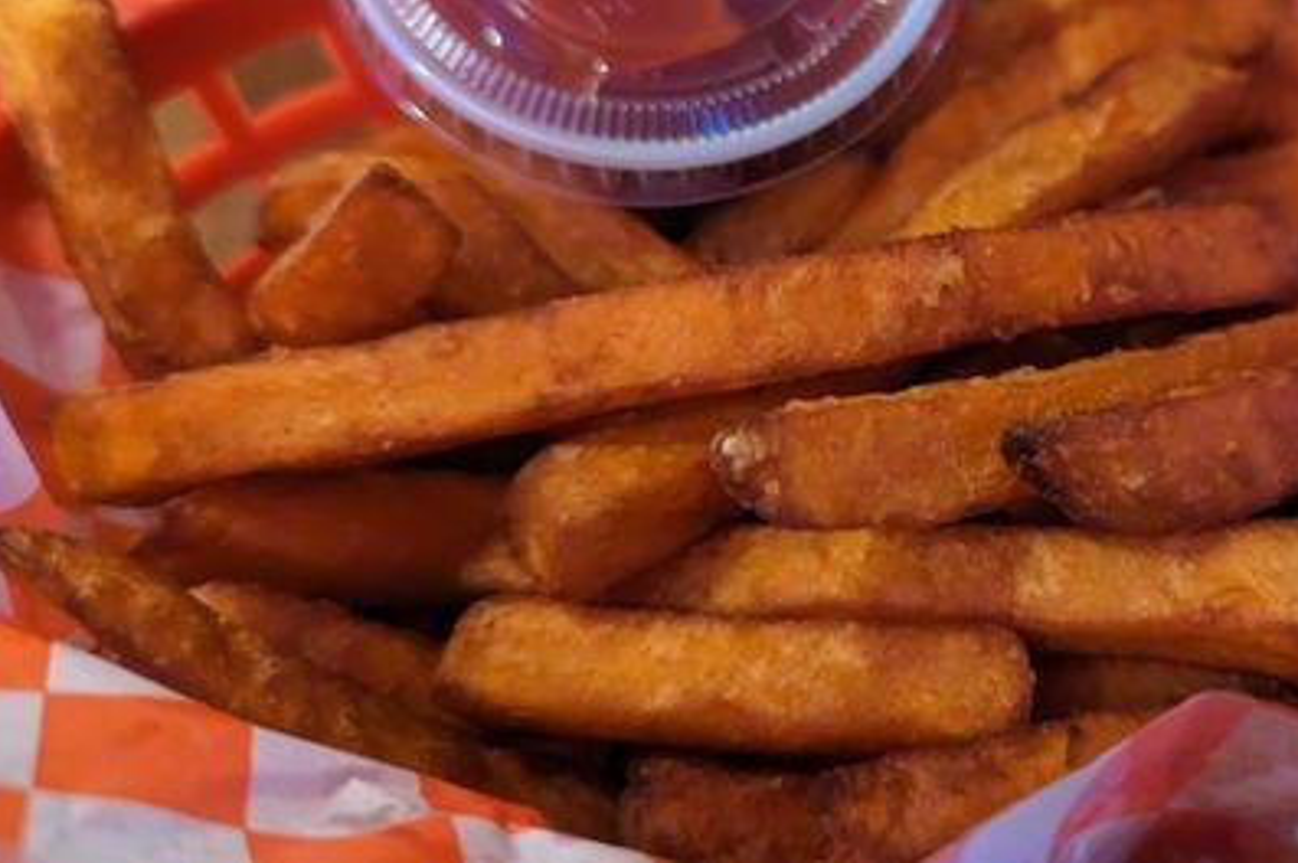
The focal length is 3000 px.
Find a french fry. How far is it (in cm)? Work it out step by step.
Pixel: (662, 344)
Opposite edges: (53, 442), (1289, 236)
Span in the image = √((1289 − 53)² + (442 − 236)²) = 1253 px
Actual span ≈ 12.2 cm
Depth = focal length × actual span ÷ span in the image = 3000 × 12.2 ÷ 1253 = 29.2 cm
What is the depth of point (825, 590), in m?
0.29
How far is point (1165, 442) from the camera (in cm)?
28.1
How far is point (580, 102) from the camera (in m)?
0.33
